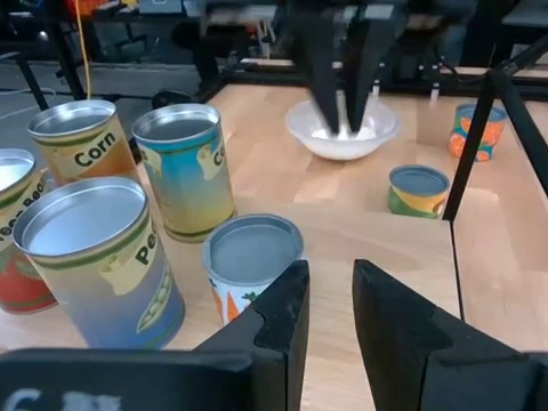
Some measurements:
Adding atmospheric haze in post, where far objects fade toward gray, which of the silver-topped can at [87, 238] or the orange can at [77, 130] would fade more toward gray?

The orange can

If you cut the photo in half but wanted to keep the orange can at [77, 130], which half would you throw away, left or right?

Right

From the camera's view, which side of the orange can at [77, 130] should I push, left or right, to slide it away from the blue-and-yellow can at [178, 133]?

Right

Would the silver-topped can at [87, 238] need a longer hook than the blue-and-yellow can at [178, 133] to pull it in to the camera?

No

Counting objects from the left edge of the photo, would the blue-and-yellow can at [178, 133] be counted before the silver-topped can at [87, 238]?

No

Drag the silver-topped can at [87, 238] horizontally toward the nearest side edge of the frame. Which of its sides is at the front, left or right?

Left

